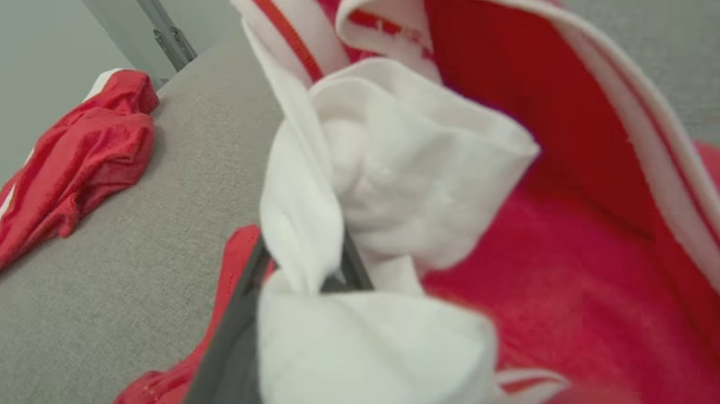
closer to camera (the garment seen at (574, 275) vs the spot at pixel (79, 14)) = garment seen at (574, 275)
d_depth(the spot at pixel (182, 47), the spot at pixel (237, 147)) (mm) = 790
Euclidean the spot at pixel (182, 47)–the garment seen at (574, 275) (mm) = 1159
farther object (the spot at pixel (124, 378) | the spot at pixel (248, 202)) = spot at pixel (248, 202)
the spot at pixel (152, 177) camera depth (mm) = 337
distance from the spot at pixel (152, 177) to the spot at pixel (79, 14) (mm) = 618
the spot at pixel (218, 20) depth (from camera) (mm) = 990
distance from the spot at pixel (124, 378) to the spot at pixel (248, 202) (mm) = 116
